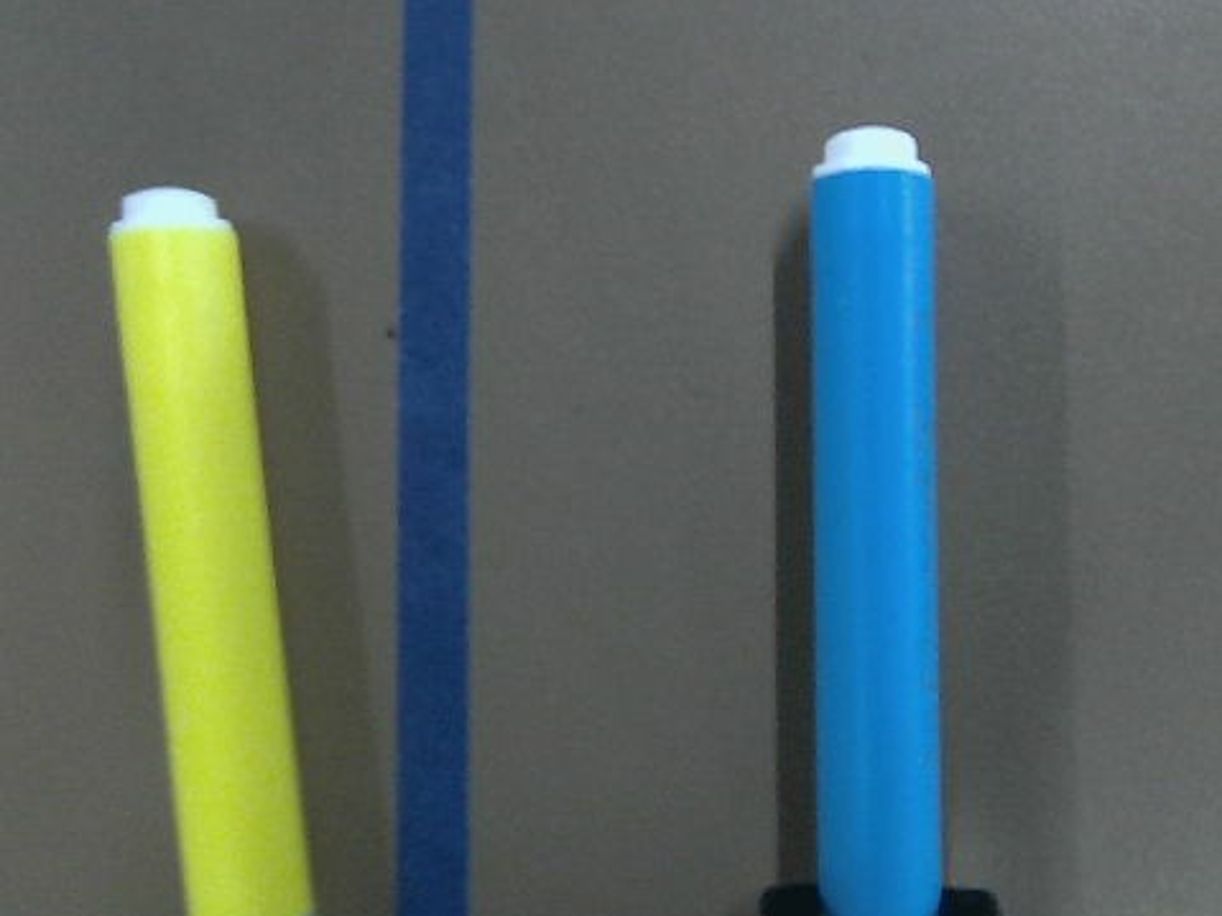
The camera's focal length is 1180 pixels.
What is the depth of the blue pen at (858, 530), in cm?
14.0
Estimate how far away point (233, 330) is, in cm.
15.8
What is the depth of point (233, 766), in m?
0.150
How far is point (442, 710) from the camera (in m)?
0.162
